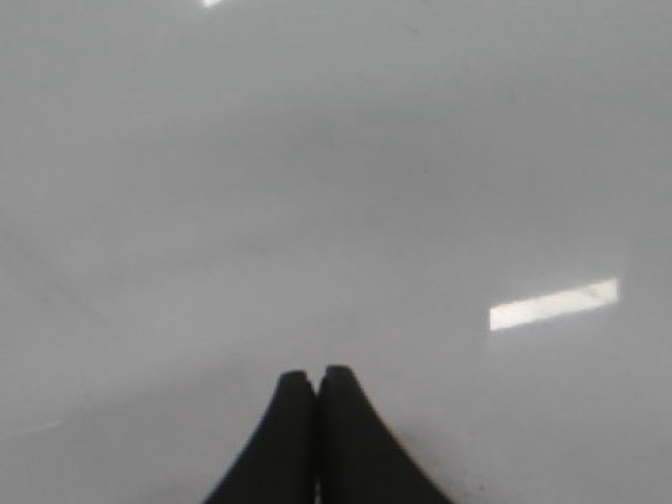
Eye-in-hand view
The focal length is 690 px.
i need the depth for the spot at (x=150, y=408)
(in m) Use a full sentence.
The spot at (x=150, y=408) sits 0.187 metres from the camera.
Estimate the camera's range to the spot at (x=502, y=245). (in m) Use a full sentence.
The distance from the camera to the spot at (x=502, y=245) comes out to 0.173 metres.
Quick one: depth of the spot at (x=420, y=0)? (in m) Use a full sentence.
The camera sees the spot at (x=420, y=0) at a depth of 0.177 metres.
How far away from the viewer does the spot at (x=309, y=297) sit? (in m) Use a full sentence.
From the lens, the spot at (x=309, y=297) is about 0.181 metres away.
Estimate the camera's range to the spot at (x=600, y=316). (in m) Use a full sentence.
From the lens, the spot at (x=600, y=316) is about 0.170 metres away.
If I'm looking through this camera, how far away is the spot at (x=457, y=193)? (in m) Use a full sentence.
The spot at (x=457, y=193) appears at a camera distance of 0.175 metres.
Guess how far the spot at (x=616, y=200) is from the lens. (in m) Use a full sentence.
Measured from the camera, the spot at (x=616, y=200) is 0.170 metres away.
